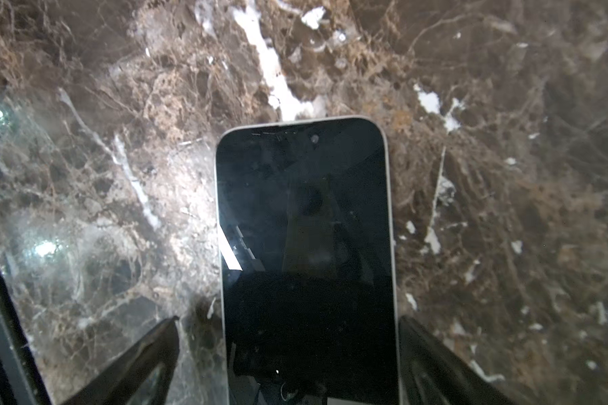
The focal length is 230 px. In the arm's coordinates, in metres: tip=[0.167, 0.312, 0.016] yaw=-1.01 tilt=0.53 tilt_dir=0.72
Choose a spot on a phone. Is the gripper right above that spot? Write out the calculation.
Phone: pixel (303, 209)
Where the gripper would land: (285, 322)
Gap right in the picture ≈ 0.008 m
Gap up in the picture ≈ 0.046 m
Picture right, in the arm's axes = (cos(yaw), sin(yaw)) = (cos(-1.01), sin(-1.01)) = (0.532, -0.847)
Picture up, in the arm's axes = (-sin(yaw), cos(yaw)) = (0.847, 0.532)
Move = gap right × picture right + gap up × picture up = 0.008 × (0.532, -0.847) + 0.046 × (0.847, 0.532) = (0.043, 0.018) m
Target = tip + move = (0.167, 0.312) + (0.043, 0.018) = (0.210, 0.330) m
Distance to move = √(0.043² + 0.018²) = 0.047 m
Lined up (within 0.02 m)? 0.047 ≥ 0.02, so no
